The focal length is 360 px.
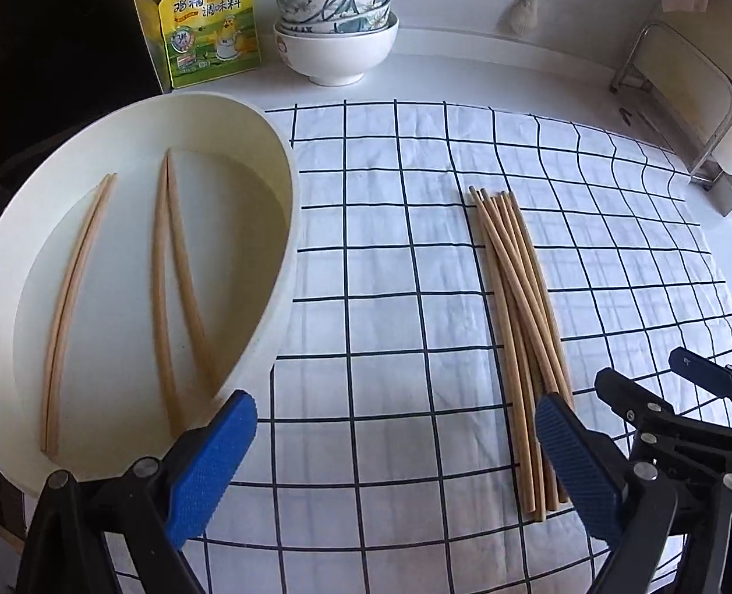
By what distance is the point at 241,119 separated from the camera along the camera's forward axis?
214mm

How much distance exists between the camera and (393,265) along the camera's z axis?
0.789ft

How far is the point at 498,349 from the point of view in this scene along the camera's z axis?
0.215m

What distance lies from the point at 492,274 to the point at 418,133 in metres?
0.152

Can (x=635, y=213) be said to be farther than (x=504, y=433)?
Yes

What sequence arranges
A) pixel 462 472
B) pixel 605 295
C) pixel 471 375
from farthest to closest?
pixel 605 295 → pixel 471 375 → pixel 462 472

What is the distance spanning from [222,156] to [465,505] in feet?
0.980

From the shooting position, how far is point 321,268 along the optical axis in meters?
0.239

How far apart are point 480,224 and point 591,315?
4.41 inches

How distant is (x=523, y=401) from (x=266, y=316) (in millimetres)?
158

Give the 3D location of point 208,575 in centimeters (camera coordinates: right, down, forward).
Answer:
(-9.7, 16.1, 14.6)

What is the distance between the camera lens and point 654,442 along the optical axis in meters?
0.094

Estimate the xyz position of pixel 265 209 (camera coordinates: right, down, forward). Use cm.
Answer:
(-6.9, -5.9, 23.3)

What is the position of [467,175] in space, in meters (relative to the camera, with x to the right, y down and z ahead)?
(0.085, -0.104, 0.283)

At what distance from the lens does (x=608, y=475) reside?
0.060 meters

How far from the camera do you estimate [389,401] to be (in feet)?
0.656

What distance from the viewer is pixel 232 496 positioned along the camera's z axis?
0.172 meters

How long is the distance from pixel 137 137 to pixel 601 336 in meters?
0.408

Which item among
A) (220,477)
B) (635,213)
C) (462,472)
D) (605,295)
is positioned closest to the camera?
(220,477)

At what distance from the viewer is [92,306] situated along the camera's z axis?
19.7 centimetres

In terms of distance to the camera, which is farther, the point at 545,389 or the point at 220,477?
the point at 545,389

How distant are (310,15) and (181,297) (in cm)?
26.7
